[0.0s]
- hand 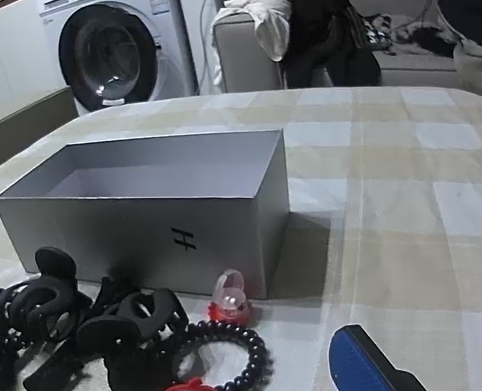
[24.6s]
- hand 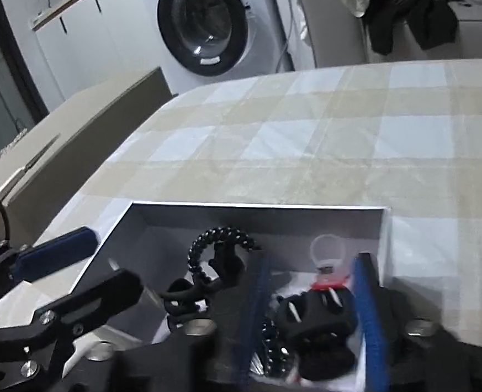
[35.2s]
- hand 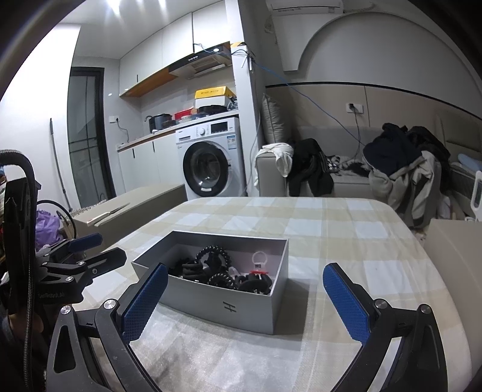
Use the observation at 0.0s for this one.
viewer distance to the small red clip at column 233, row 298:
20 centimeters
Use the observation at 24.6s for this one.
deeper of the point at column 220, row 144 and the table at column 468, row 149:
the point at column 220, row 144
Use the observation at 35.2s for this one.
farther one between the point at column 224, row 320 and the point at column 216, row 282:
the point at column 216, row 282
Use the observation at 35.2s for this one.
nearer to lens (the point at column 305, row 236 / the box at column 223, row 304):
the box at column 223, row 304
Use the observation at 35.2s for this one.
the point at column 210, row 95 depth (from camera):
139 centimeters
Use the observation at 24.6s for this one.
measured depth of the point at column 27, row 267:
17 centimeters
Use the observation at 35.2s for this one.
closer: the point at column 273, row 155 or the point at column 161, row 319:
the point at column 161, row 319
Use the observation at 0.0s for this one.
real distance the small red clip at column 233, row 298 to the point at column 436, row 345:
11 centimeters
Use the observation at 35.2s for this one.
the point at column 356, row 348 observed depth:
12 centimeters
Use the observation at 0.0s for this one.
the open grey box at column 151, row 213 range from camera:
21 centimeters
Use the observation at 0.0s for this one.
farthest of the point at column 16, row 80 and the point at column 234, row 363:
the point at column 16, row 80
